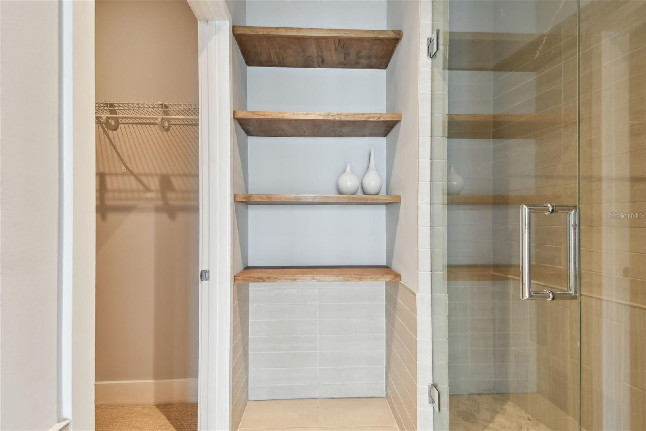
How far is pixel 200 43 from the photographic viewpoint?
1.45 m

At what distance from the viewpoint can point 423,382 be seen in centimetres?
137

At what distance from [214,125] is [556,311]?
1.37 metres

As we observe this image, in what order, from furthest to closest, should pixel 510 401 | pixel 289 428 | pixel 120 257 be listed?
pixel 120 257 > pixel 289 428 > pixel 510 401

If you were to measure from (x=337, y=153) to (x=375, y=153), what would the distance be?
9.1 inches

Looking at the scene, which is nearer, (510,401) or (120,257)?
(510,401)

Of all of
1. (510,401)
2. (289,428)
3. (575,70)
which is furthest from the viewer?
(289,428)

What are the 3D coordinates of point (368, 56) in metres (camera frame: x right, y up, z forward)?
(0.25, 0.88, 1.89)

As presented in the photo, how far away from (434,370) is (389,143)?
1.19 m

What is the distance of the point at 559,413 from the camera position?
814 mm

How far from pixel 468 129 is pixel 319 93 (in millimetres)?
1090

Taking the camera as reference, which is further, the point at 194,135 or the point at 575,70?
the point at 194,135

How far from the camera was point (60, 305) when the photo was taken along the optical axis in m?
0.50

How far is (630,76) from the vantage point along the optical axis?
0.70 m

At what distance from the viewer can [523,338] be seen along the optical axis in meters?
0.92

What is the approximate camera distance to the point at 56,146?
0.49 meters

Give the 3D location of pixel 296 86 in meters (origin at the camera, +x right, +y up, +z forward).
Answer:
(-0.16, 0.77, 2.04)

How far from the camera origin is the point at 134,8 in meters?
2.01

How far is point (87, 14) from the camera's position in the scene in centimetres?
54

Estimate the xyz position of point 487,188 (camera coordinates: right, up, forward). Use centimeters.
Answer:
(53, 9, 110)

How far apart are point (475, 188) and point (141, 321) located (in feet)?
6.42

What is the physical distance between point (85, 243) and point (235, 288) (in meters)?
1.10
